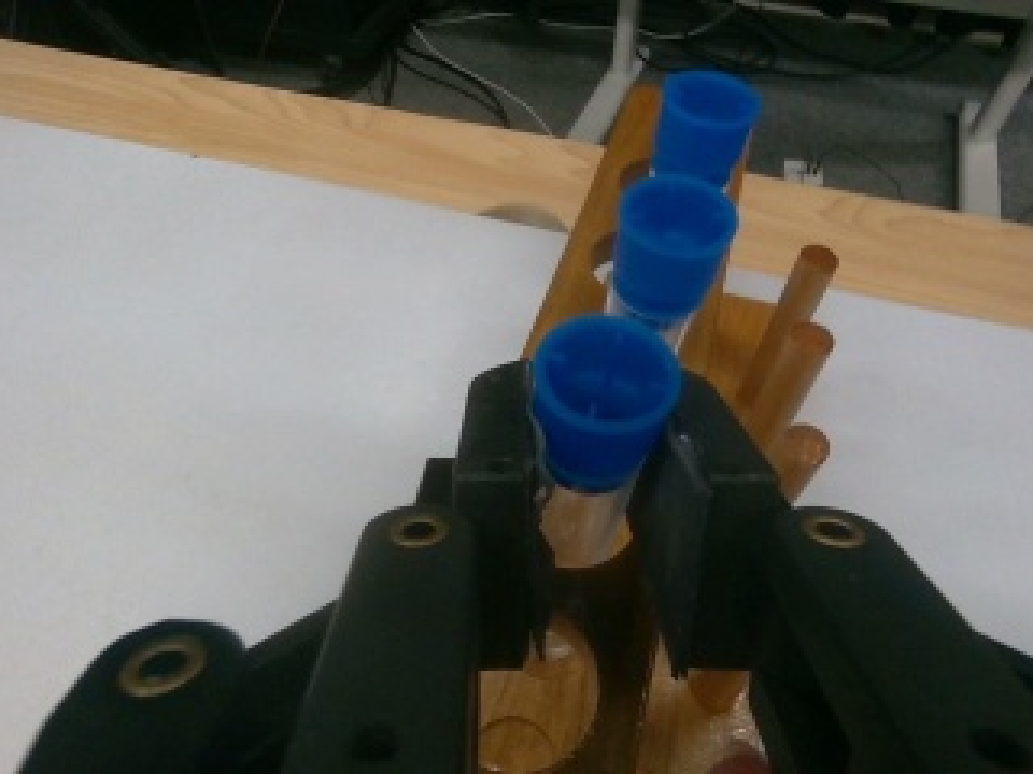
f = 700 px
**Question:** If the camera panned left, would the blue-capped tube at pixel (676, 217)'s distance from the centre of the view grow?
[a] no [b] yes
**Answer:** [b]

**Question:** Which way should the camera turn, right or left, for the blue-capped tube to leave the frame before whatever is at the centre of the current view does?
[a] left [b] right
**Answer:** [a]

